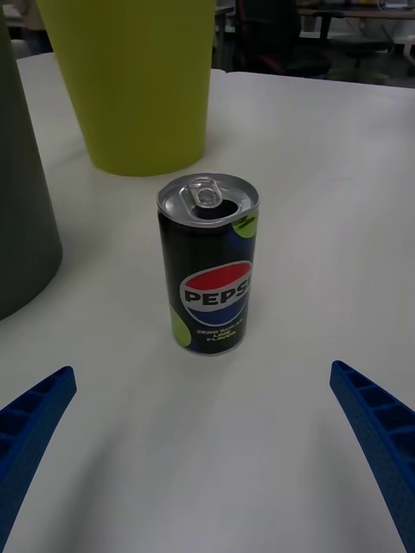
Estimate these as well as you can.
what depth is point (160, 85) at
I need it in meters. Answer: 0.348 meters
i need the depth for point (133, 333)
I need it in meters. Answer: 0.240 meters
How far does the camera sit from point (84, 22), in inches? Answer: 11.9 inches
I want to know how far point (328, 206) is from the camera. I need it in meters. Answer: 0.359 meters
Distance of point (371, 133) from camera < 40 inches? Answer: yes
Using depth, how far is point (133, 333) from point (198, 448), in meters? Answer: 0.092 meters
